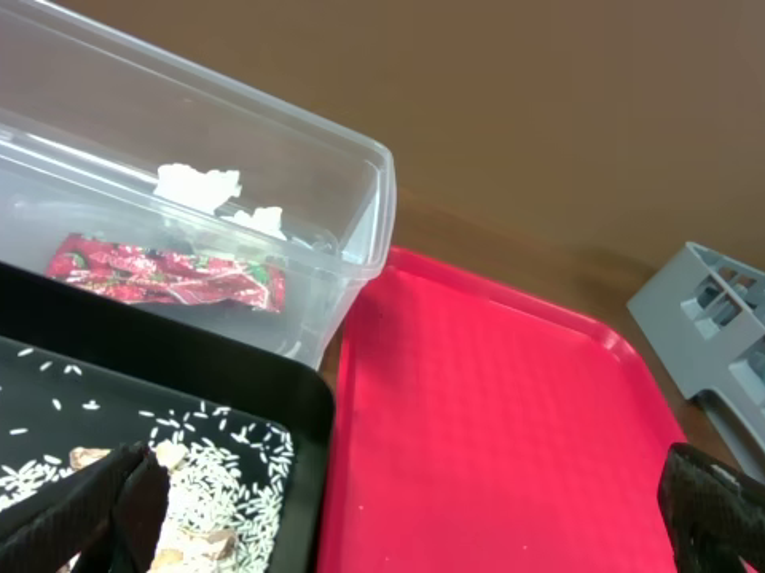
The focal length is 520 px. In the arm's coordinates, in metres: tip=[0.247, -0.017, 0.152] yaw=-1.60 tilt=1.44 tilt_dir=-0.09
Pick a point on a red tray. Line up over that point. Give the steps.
Red tray: pixel (506, 428)
Spot straight below the gripper: below the picture
Error right in the picture ~ 0.146 m
Error up in the picture ~ 0.185 m
Picture right, in the arm's axes = (cos(yaw), sin(yaw)) = (cos(-1.60), sin(-1.60)) = (-0.029, -1.000)
Picture up, in the arm's axes = (-sin(yaw), cos(yaw)) = (1.000, -0.029)
Move = error right * picture right + error up * picture up = 0.146 * (-0.029, -1.000) + 0.185 * (1.000, -0.029) = (0.181, -0.151) m
New position = tip + move = (0.247, -0.017) + (0.181, -0.151) = (0.428, -0.168) m
Distance to move = sqrt(0.181**2 + (-0.151)**2) = 0.236 m
Already lined up (within 0.02 m)? 0.236 >= 0.02, so no
